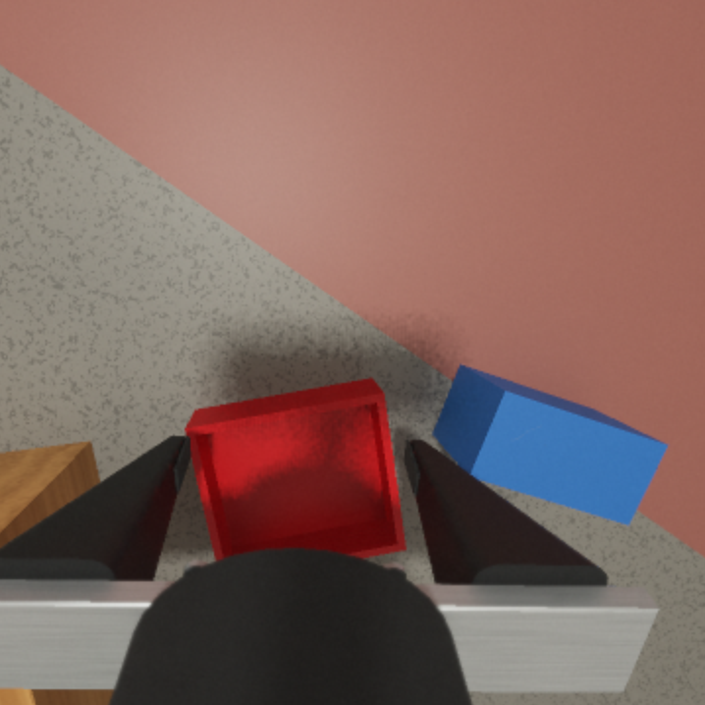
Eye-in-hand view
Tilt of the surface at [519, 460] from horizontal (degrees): 0
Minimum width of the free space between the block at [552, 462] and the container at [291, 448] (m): 0.021
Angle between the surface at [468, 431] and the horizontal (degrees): 90
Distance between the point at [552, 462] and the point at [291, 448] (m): 0.094
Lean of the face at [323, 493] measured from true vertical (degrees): 90
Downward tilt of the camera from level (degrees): 77
